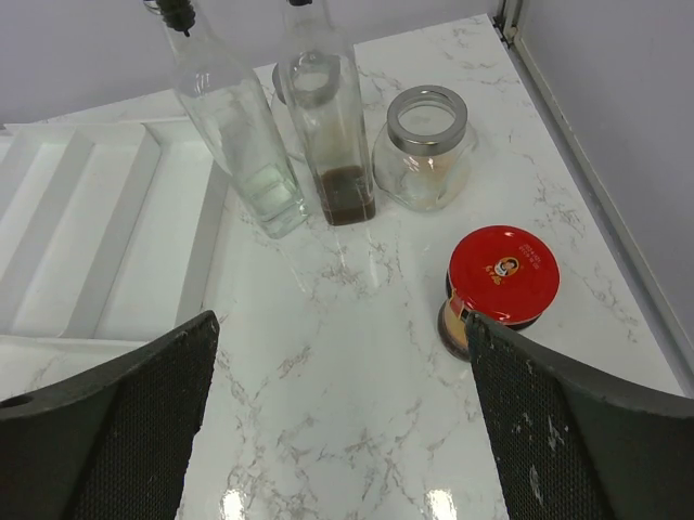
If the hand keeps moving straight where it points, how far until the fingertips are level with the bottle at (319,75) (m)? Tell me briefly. 0.200m ahead.
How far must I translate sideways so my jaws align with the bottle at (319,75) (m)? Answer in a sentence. My estimate is 0.014m left.
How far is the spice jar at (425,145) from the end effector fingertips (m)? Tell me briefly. Close to 0.250m.
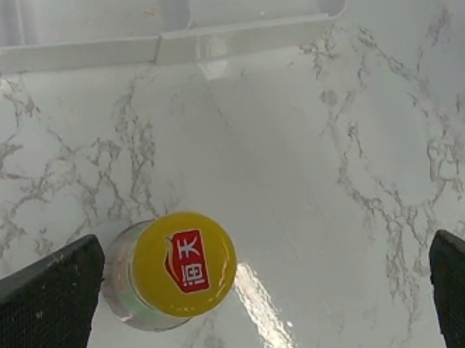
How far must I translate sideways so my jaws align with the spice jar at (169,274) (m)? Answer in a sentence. My estimate is 0.029m left.
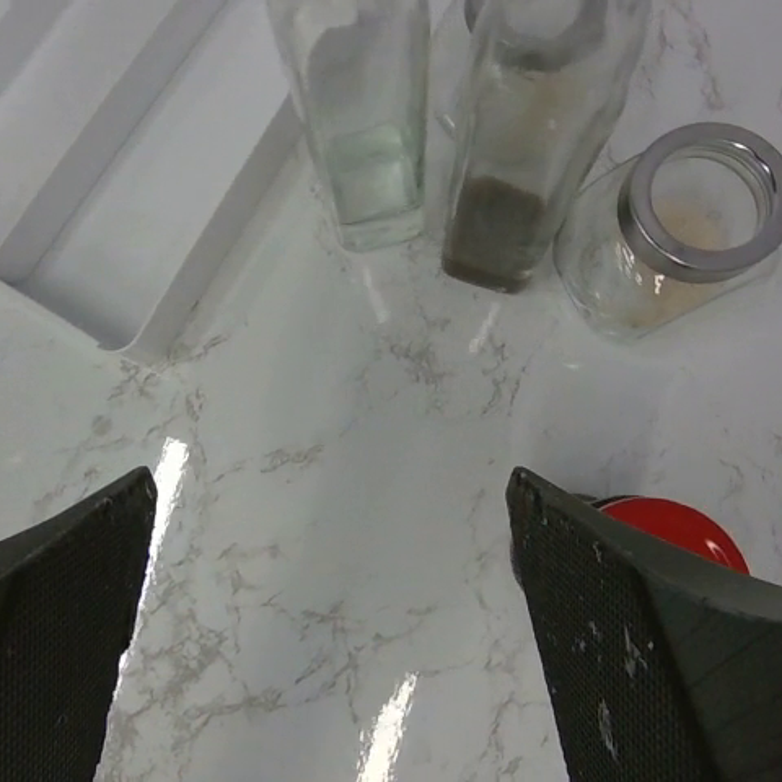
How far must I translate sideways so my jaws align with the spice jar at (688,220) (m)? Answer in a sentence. My estimate is 0.156m right.
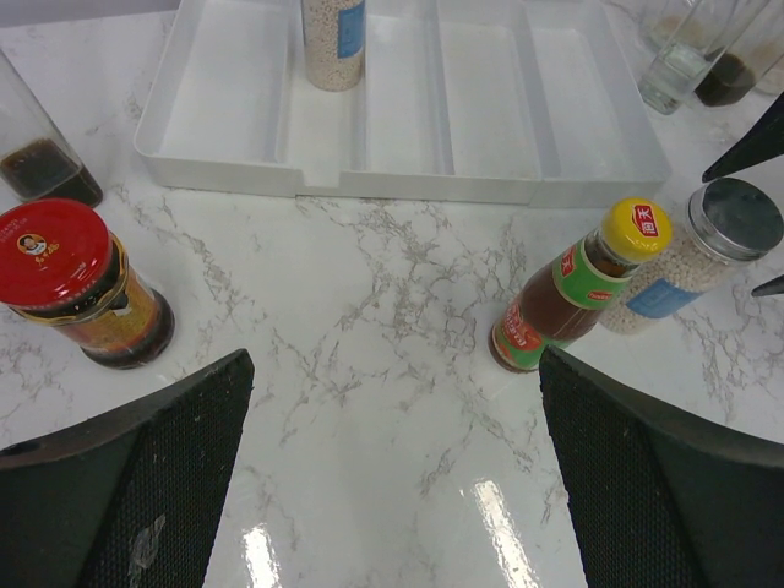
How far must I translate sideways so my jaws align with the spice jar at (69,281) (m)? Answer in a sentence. My estimate is 0.171m left.
